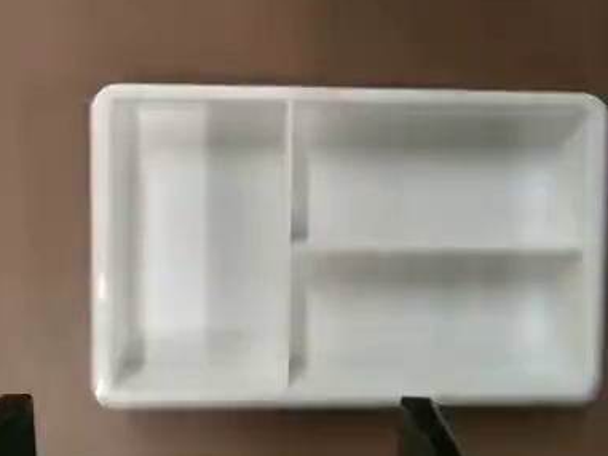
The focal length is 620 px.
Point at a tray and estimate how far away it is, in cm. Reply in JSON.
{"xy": [305, 244], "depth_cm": 31.1}
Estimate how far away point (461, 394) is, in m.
0.291
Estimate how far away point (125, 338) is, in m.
0.300
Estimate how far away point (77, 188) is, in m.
0.307
